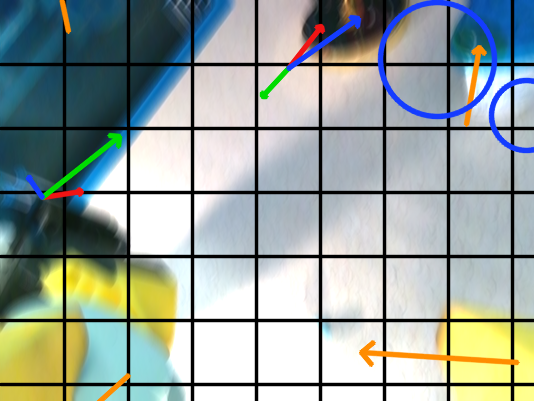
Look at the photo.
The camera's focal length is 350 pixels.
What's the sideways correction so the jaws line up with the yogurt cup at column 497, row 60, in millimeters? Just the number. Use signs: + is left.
-205
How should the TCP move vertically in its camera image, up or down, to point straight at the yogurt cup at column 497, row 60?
up
